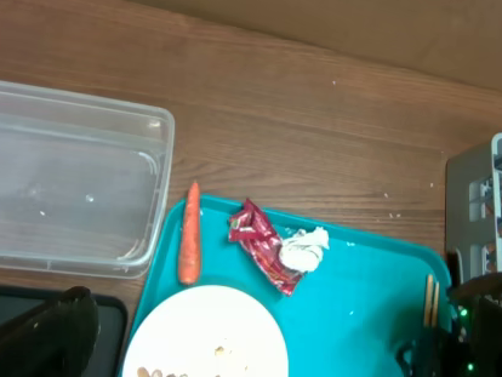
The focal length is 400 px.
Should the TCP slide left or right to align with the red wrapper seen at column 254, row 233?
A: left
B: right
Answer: A
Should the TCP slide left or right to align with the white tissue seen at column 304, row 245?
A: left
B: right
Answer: B
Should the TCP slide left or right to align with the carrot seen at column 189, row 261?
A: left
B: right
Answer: A
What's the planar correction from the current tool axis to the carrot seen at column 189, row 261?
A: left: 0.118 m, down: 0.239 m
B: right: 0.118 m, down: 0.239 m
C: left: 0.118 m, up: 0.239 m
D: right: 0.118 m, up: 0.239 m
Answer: A
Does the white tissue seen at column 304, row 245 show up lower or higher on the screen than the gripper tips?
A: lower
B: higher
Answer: B
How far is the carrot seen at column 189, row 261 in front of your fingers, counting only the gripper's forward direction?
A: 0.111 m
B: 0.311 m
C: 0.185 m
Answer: B
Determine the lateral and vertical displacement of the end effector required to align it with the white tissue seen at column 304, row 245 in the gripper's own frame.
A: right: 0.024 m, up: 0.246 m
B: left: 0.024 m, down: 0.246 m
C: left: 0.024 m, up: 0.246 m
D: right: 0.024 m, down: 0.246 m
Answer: D
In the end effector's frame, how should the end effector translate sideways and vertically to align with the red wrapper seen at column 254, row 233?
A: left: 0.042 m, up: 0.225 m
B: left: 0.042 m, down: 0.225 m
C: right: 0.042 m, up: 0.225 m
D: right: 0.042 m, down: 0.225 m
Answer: B
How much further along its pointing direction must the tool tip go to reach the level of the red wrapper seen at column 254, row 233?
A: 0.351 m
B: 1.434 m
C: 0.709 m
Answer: A
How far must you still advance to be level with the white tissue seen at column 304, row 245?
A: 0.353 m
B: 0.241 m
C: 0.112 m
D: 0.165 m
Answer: A
